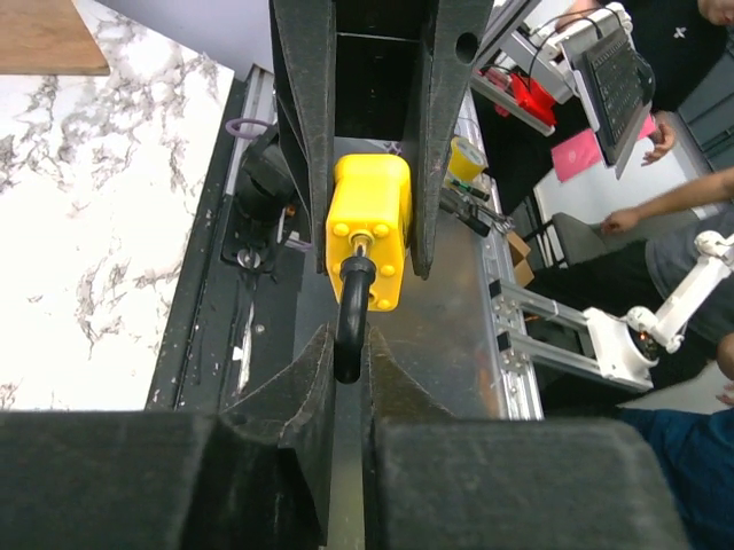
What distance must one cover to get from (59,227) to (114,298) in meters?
0.098

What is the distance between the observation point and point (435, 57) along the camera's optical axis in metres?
0.150

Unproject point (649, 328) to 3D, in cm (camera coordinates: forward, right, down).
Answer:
(87.4, 54.9, 9.4)

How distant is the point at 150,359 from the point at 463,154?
73.4cm

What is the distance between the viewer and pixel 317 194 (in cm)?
15.5

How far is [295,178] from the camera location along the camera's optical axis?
0.188 m

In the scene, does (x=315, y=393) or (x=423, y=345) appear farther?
(x=423, y=345)

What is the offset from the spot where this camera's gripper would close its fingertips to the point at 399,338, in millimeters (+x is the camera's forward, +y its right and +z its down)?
(527, 51, 68)

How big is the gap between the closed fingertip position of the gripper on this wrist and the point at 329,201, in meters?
0.048

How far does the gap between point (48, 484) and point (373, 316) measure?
2.089 ft

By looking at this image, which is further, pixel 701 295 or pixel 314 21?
pixel 701 295

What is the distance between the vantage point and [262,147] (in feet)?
1.698

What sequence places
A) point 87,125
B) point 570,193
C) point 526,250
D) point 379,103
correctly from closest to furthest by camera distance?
point 379,103 < point 87,125 < point 526,250 < point 570,193

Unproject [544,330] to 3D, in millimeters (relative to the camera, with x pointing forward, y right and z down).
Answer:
(910, 354, 102)

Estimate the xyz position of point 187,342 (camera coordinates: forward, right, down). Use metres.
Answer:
(0.501, -0.204, 0.069)

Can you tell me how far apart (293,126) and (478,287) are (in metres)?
0.715

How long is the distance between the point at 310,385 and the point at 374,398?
0.015 m

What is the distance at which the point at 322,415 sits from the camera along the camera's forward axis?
7.8 centimetres

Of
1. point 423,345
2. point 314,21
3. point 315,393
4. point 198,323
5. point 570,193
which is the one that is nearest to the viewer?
point 315,393

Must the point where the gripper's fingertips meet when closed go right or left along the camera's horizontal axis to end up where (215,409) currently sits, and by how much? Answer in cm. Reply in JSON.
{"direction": "left", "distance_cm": 16.1}

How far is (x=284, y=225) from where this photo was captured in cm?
64.6

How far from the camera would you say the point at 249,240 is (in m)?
0.601

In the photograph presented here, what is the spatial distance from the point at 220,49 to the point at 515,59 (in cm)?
49.1

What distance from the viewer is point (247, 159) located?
524 mm

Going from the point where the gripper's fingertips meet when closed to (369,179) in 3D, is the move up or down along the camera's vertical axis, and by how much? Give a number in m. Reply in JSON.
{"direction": "up", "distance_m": 0.053}

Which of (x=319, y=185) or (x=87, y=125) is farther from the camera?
(x=87, y=125)

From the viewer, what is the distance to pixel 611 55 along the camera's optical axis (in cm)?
63.9
